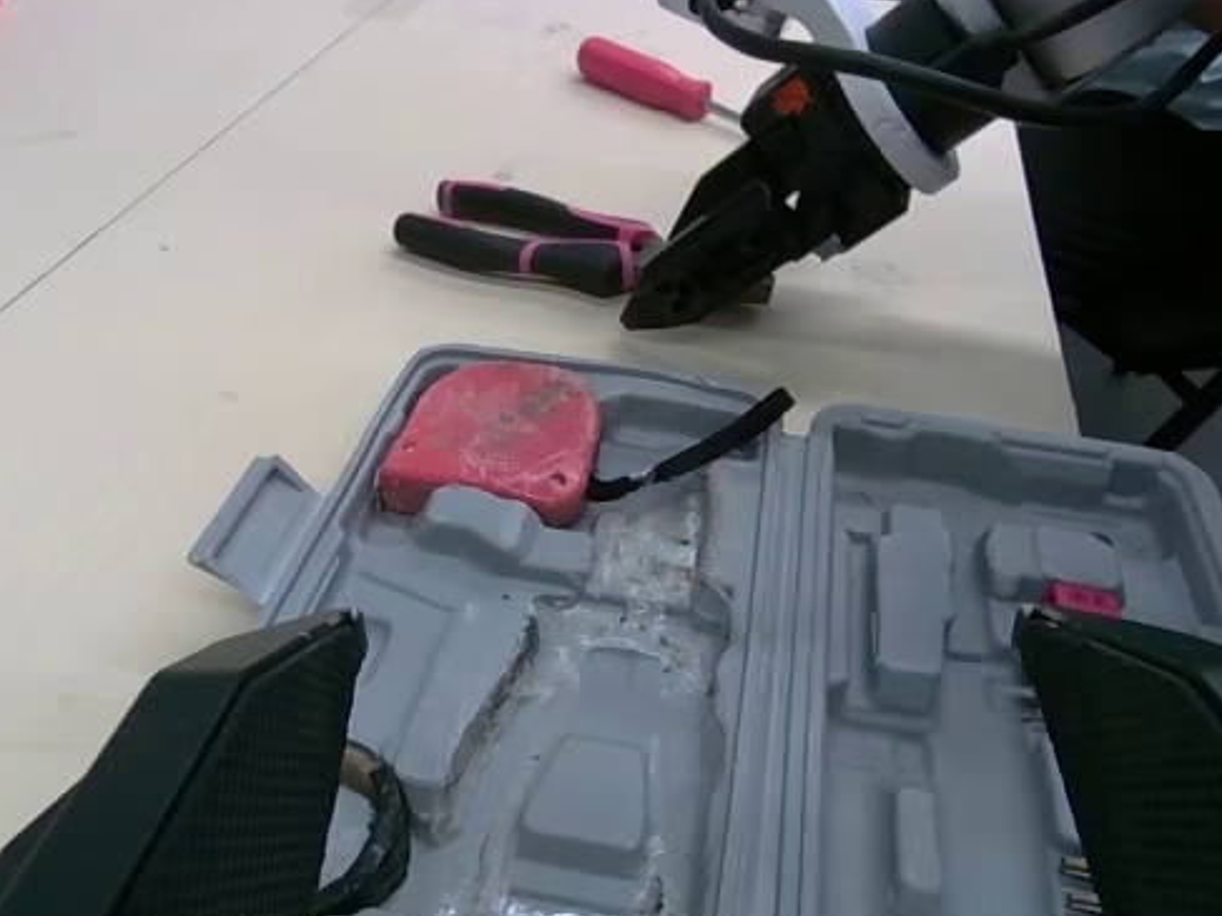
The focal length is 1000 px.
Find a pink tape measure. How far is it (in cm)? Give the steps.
Position in the image: (480, 435)
Edge pixels: (401, 431), (598, 447)
Size in pixels = √((598 - 401)² + (447 - 431)²) = 198 px
Real size ≈ 5.9 cm
Depth = focal length · real size / size in pixels = 1000 · 5.9 / 198 = 29.8 cm
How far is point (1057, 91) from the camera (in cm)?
30.2
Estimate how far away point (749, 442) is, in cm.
30.2
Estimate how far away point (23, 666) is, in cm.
25.9
